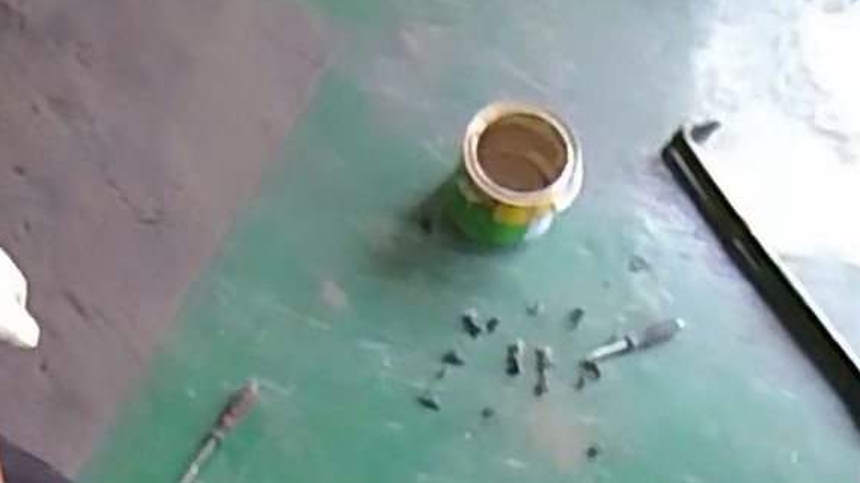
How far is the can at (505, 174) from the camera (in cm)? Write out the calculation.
Edge pixels: (511, 101), (511, 247)
True size: about 20.7 cm
Size in pixels = 247 - 101 = 146 px
Focal length: about 1110 px
Depth = focal length * true size / size in pixels = 1110 * 20.7 / 146 = 157.4 cm
